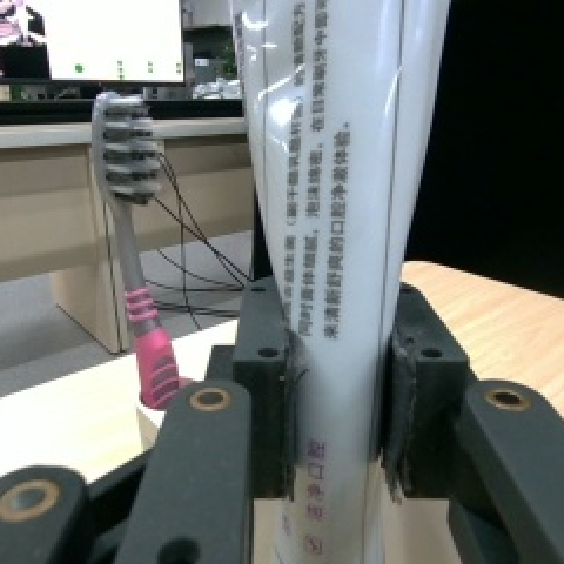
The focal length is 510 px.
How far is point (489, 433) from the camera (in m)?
0.064
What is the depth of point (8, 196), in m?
1.058
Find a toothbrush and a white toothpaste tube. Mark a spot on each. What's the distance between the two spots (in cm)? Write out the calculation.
Toothbrush: pixel (125, 156), depth: about 12.8 cm
White toothpaste tube: pixel (337, 55), depth: about 6.9 cm
Difference across the image: about 4.7 cm
Depth difference = 12.8 - 6.9 = 5.9 cm
Straight-line distance = sqrt(difference across the image^2 + depth difference^2) = sqrt(4.7^2 + 5.9^2) = 7.5 cm
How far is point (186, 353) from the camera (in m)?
0.376
